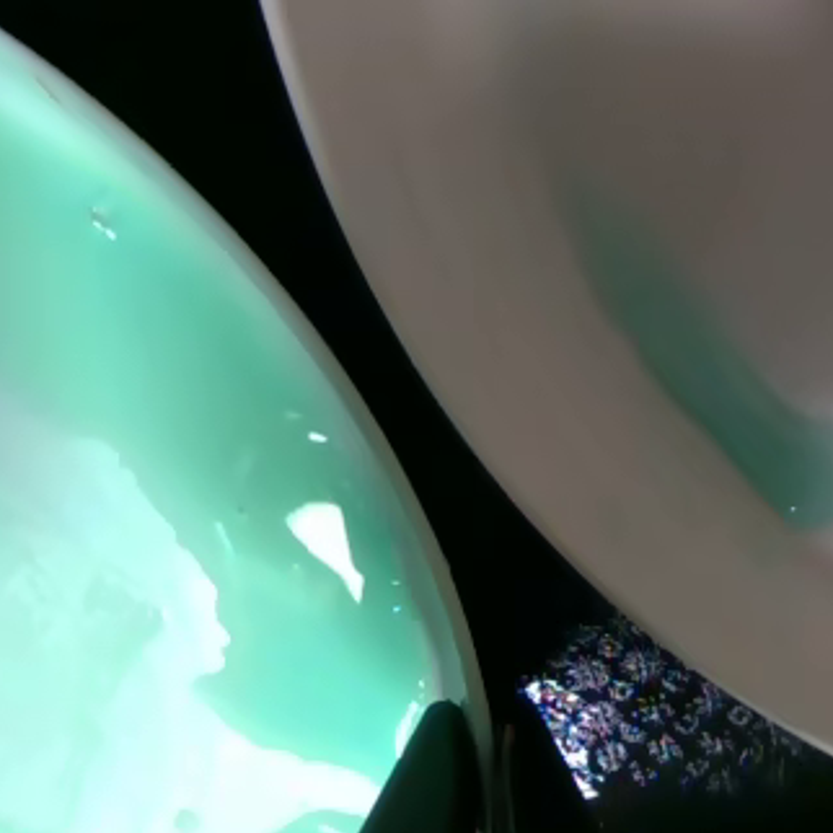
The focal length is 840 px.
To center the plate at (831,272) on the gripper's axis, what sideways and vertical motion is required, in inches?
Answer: right by 1.5, then up by 2.1
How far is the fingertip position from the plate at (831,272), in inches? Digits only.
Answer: 2.6
